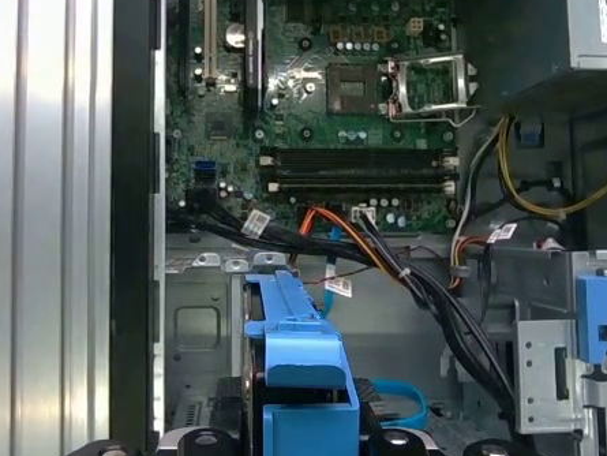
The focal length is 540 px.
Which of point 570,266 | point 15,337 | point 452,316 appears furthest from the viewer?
point 15,337

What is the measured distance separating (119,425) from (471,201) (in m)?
0.322

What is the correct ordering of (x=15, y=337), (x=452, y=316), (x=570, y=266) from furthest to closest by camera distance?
(x=15, y=337), (x=452, y=316), (x=570, y=266)

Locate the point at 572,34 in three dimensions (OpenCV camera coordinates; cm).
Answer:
(15.6, -11.3, 32.0)

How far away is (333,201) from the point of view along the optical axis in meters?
0.432

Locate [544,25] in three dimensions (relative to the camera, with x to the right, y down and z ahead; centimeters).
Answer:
(15.1, -12.7, 34.2)

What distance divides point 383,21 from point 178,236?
247 mm

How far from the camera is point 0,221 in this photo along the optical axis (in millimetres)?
419

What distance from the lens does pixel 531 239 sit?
0.476 m

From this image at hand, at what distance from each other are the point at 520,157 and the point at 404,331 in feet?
0.587

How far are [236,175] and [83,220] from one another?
13.1cm

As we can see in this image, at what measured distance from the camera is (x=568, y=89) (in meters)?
0.365

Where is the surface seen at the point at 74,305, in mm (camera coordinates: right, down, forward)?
(-186, 63, 427)

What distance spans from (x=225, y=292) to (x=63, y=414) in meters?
0.161

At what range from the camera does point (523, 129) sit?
477 mm

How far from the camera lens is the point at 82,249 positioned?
1.408ft

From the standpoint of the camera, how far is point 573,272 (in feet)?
1.036

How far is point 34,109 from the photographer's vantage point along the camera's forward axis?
42.5 centimetres

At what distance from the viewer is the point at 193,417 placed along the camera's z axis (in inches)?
15.75

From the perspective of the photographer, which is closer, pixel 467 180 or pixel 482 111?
pixel 482 111

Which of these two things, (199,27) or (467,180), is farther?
(467,180)

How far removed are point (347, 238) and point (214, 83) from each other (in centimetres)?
16.2
